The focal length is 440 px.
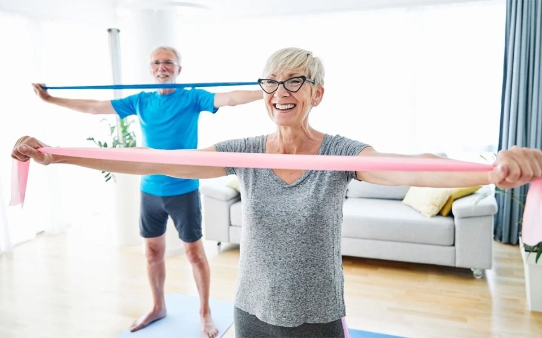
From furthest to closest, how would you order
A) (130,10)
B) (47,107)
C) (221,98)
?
(47,107) > (130,10) > (221,98)

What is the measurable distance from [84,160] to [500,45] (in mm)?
4176

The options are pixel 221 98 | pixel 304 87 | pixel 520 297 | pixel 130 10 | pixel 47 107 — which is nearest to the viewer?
pixel 304 87

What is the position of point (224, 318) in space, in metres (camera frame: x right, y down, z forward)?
(-0.31, 0.99, 2.91)

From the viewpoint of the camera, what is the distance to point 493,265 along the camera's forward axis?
3.75 metres

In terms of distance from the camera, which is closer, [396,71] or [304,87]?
[304,87]

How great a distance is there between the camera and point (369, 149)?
3.95ft

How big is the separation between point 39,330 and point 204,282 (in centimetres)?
110

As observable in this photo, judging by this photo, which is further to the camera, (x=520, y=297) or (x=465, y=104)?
(x=465, y=104)

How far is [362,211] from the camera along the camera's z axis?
3820 mm

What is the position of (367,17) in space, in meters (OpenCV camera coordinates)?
(1.02, -1.60, 4.63)

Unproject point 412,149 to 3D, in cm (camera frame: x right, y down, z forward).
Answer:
(149, -21, 461)

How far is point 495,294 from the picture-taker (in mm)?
3193

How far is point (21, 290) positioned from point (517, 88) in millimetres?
4621

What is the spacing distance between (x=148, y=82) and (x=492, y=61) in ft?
10.8

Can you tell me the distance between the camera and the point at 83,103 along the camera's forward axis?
2619mm

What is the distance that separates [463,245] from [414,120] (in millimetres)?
1597

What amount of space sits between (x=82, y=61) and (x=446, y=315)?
4.49 m

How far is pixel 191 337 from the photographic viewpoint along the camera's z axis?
270 cm

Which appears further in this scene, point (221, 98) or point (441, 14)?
point (441, 14)

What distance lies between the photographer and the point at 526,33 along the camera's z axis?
4.00m

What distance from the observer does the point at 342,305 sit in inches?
49.2

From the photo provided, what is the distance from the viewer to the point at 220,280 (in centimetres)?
356
